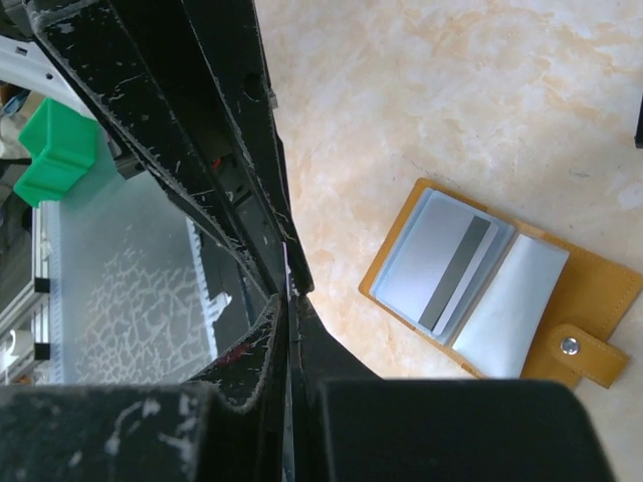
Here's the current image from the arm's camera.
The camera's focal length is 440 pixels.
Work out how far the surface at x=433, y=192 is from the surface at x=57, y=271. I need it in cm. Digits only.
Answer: 68.4
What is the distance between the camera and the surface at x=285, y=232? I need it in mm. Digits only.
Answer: 160
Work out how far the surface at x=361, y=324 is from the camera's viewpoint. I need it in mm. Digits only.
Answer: 355
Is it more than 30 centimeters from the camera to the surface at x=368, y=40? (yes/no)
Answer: yes
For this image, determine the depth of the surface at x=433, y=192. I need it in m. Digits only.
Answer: 0.327
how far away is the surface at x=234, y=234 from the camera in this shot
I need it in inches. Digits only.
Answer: 6.1
